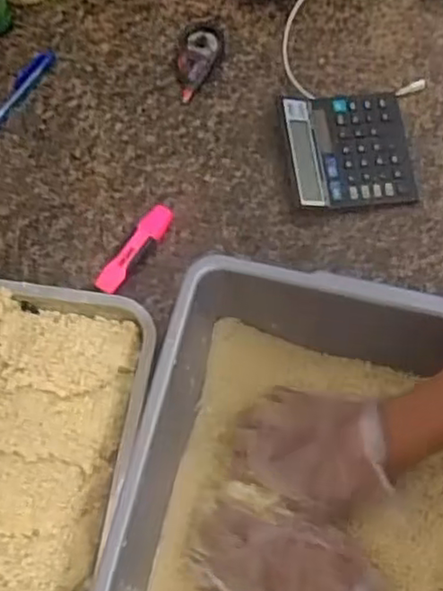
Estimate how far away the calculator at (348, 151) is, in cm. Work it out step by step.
Opposite edges: (286, 151), (410, 151)
True size across the view: about 12.5 cm
Apparent size = 410 - 286 = 124 px
Focal length: about 670 px
Distance from the camera = focal length * true size / apparent size = 670 * 12.5 / 124 = 67.5 cm
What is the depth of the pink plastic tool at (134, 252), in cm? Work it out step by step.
Opposite edges: (168, 207), (102, 293)
True size across the view: about 10.5 cm
Apparent size = sqrt((168 - 102)^2 + (293 - 207)^2) = 108 px
Distance from the camera = focal length * true size / apparent size = 670 * 10.5 / 108 = 65.1 cm
